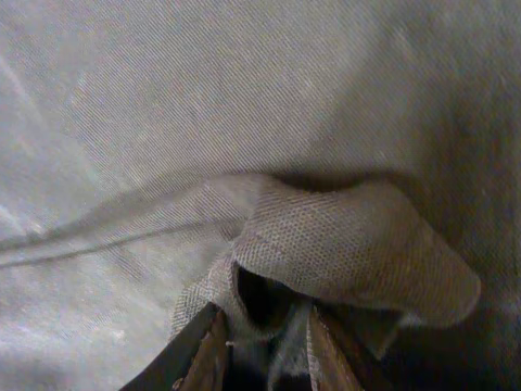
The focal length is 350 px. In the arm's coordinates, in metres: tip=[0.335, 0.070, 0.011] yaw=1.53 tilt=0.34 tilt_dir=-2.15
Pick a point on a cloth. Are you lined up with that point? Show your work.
Cloth: pixel (100, 102)
Going straight down, the gripper lands at: (265, 320)
Gap right in the picture ~ -0.066 m
Gap up in the picture ~ 0.057 m
Picture right, in the arm's axes = (cos(yaw), sin(yaw)) = (cos(1.53), sin(1.53)) = (0.041, 0.999)
Picture up, in the arm's axes = (-sin(yaw), cos(yaw)) = (-0.999, 0.041)
Move = gap right * picture right + gap up * picture up = -0.066 * (0.041, 0.999) + 0.057 * (-0.999, 0.041) = (-0.060, -0.064) m
Goal = tip + move = (0.335, 0.070) + (-0.060, -0.064) = (0.275, 0.006) m
Length of the move = sqrt((-0.060)**2 + (-0.064)**2) = 0.088 m
Lined up (within 0.02 m)? 0.088 >= 0.02, so no
